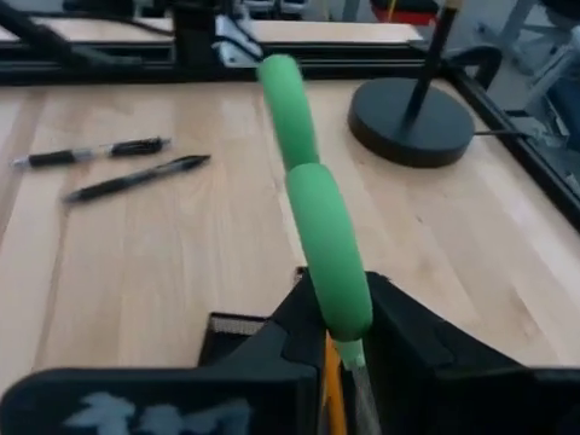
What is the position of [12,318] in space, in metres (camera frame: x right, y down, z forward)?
(-0.198, 0.072, 0.283)

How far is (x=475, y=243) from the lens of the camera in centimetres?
37.2

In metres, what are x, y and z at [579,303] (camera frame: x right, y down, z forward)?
(0.258, 0.077, 0.336)

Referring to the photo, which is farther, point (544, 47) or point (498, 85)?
point (544, 47)

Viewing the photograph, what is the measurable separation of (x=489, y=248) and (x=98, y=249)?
35.4 cm

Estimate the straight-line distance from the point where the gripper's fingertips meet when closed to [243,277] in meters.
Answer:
0.222

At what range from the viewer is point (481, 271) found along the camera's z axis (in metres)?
0.350

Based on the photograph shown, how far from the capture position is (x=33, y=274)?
0.307 m

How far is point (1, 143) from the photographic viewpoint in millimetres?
399

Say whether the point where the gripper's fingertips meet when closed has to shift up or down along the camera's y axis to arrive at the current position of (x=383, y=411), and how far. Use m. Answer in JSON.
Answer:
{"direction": "down", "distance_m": 0.021}

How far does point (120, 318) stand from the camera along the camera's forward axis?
29.0 centimetres

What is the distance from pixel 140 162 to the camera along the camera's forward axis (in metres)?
0.401

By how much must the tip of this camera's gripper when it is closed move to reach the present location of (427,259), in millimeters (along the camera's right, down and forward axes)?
(111, 19, 244)

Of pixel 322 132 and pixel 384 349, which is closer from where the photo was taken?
pixel 384 349

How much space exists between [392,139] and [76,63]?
0.374 metres

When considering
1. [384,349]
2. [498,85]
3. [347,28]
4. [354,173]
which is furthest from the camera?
[498,85]

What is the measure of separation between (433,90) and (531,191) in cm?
17.7

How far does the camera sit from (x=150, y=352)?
0.906 feet

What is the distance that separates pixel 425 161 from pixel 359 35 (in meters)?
0.314

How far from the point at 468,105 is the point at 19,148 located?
54.3 centimetres

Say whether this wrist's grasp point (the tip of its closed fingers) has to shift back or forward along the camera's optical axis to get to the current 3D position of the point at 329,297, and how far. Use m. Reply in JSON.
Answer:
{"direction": "back", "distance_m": 0.035}

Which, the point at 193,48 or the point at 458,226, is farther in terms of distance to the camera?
the point at 193,48

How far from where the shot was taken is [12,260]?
0.314 m

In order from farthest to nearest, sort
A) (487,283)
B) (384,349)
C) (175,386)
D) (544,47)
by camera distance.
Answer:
(544,47)
(487,283)
(384,349)
(175,386)

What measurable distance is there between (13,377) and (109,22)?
0.523m

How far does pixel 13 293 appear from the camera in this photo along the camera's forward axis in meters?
0.296

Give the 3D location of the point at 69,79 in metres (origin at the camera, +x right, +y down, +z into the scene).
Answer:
(-0.261, -0.164, 0.470)
